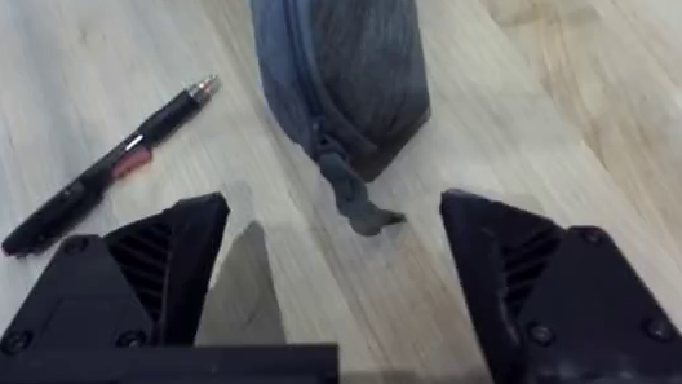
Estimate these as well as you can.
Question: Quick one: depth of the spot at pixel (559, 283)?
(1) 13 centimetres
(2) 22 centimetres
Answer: 1

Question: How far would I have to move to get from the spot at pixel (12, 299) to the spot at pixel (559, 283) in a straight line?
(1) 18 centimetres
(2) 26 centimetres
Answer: 2

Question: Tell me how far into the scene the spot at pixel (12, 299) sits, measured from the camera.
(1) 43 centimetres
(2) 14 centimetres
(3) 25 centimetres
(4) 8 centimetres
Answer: 3

